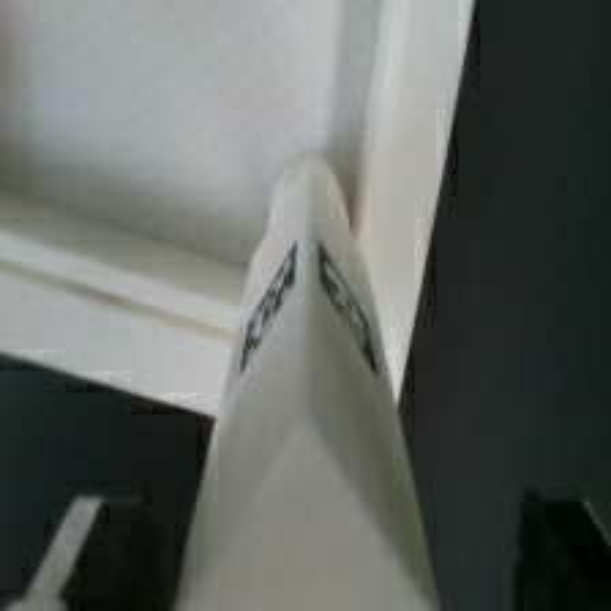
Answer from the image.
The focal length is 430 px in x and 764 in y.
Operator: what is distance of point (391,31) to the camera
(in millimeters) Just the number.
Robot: 156
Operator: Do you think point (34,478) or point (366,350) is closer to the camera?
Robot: point (366,350)
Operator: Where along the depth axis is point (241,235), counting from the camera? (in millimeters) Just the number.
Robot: 194
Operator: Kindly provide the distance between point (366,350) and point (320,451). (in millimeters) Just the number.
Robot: 32
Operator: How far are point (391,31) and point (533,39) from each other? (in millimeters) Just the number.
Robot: 69
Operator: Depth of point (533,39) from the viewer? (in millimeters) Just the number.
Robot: 181
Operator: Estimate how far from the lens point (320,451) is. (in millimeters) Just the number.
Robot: 61
